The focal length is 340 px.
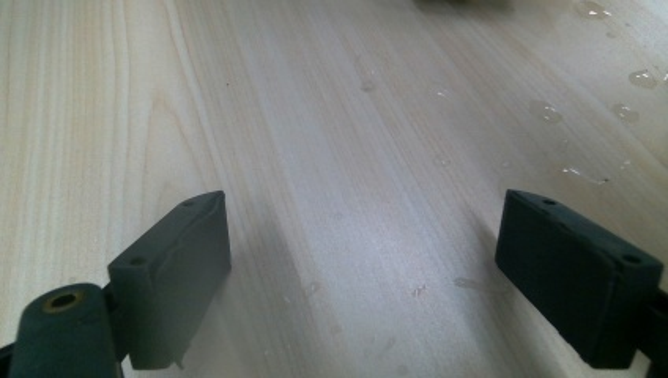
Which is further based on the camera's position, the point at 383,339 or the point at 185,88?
the point at 185,88

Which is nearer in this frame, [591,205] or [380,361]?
[380,361]

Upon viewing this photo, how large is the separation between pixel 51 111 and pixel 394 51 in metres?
0.14

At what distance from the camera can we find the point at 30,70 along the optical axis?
14.2 cm

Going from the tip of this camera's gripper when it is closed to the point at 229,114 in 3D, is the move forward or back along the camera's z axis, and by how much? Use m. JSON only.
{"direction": "forward", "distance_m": 0.018}

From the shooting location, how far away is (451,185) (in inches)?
4.51

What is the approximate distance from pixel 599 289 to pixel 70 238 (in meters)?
0.14

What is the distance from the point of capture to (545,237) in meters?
0.07

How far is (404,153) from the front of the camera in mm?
121

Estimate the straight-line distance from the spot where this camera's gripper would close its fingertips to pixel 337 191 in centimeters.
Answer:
0.9

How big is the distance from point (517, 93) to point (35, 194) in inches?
7.00

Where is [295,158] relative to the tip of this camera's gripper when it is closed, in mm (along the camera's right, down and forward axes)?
(-22, -17, 8)

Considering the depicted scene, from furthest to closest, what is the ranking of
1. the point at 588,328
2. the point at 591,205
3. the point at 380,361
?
the point at 591,205
the point at 380,361
the point at 588,328

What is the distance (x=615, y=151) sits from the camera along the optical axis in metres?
0.12

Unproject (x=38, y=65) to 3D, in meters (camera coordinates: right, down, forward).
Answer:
(-0.125, -0.052, 0.144)

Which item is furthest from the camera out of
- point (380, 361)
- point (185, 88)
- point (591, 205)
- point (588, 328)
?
point (185, 88)

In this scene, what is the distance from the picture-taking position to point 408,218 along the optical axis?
10.9 centimetres

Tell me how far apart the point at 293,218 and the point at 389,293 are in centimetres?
3.7

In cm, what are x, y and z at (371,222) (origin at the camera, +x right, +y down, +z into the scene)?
(1.2, 1.1, 10.8)

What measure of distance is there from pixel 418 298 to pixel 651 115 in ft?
0.38

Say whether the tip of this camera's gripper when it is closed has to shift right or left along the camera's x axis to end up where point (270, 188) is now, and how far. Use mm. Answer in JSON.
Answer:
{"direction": "left", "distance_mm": 30}

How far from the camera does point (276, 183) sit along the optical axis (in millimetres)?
115

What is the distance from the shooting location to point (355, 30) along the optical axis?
15.4cm

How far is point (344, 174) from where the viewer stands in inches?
4.61

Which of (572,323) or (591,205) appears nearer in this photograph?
(572,323)

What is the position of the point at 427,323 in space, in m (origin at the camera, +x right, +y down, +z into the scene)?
(0.026, 0.037, 0.094)

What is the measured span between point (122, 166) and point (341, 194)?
0.08 meters
